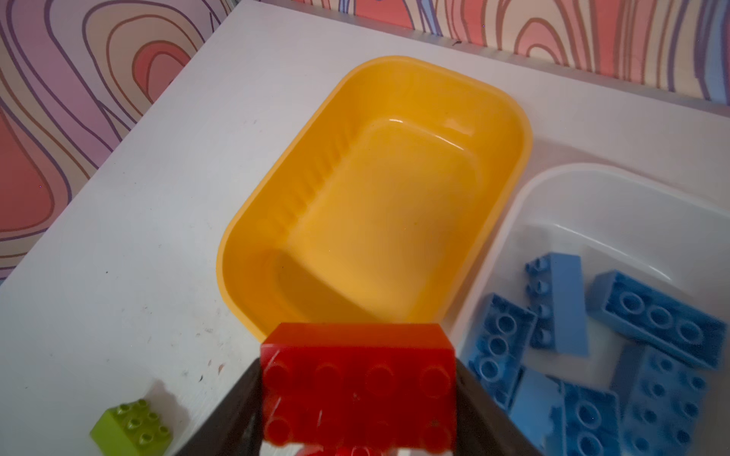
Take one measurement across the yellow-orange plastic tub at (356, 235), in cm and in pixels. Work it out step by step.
Real span ≈ 16.3 cm
Edges: (279, 158), (470, 265)
Apparent span = √((470 - 279)² + (265 - 158)²) = 219 px
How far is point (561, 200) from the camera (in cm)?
19.1
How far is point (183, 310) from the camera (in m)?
0.257
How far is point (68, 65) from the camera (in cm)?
32.7
